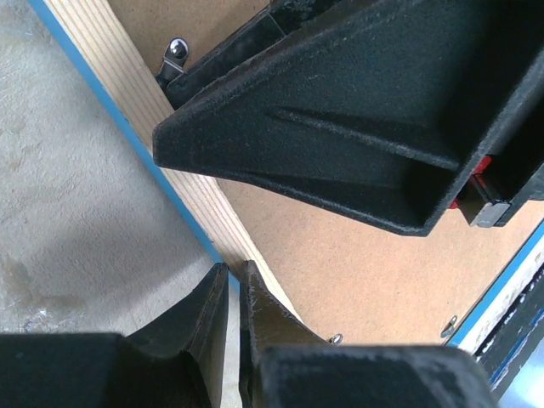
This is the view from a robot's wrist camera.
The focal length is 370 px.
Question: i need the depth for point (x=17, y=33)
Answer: It's roughly 10.2 cm from the lens.

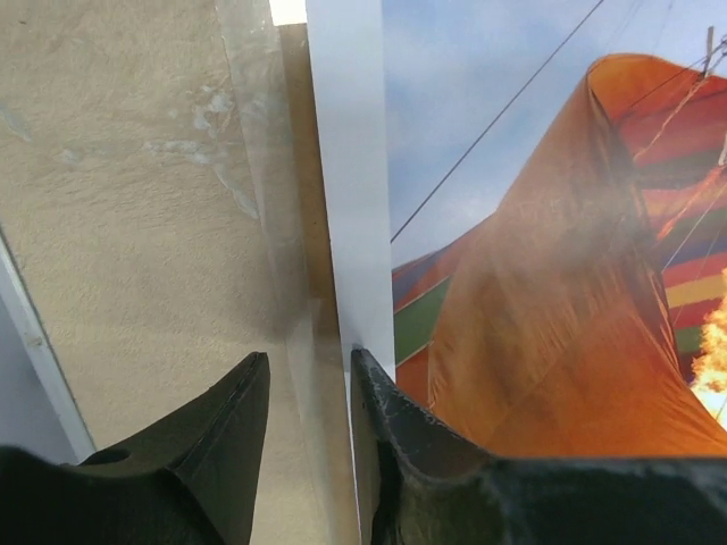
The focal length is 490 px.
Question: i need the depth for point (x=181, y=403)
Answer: It's roughly 17.1 cm from the lens.

